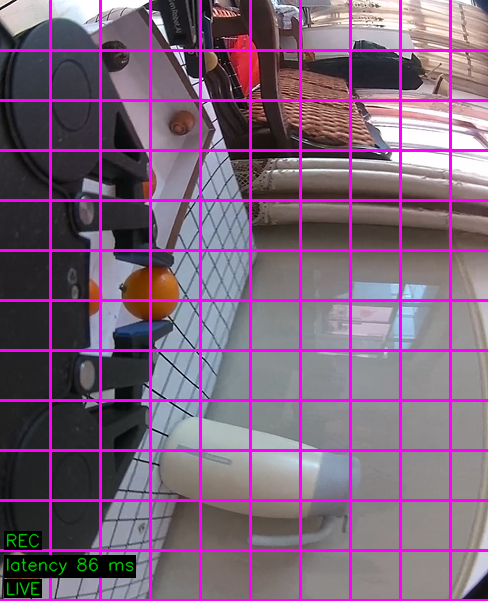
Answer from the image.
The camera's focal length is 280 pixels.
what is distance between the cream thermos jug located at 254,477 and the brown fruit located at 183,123 I'd say 45.5 cm.
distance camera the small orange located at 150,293 Approximately 12.3 cm.
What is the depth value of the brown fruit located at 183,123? The camera is 30.6 cm from the brown fruit located at 183,123.
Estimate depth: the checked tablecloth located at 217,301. Maybe 49.5 cm.
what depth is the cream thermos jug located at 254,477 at 29.6 cm.
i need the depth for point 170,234 About 28.4 cm from the camera.
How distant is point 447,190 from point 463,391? About 47.2 cm.
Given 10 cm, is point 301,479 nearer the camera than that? no
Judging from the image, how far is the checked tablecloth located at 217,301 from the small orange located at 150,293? I get 37.2 cm.
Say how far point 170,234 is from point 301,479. It comes to 32.8 cm.
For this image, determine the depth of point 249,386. I'd estimate 49.8 cm.
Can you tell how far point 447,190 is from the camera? Somewhere near 50.7 cm.
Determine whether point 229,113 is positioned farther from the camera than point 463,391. yes
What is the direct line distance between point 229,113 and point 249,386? 75.4 cm
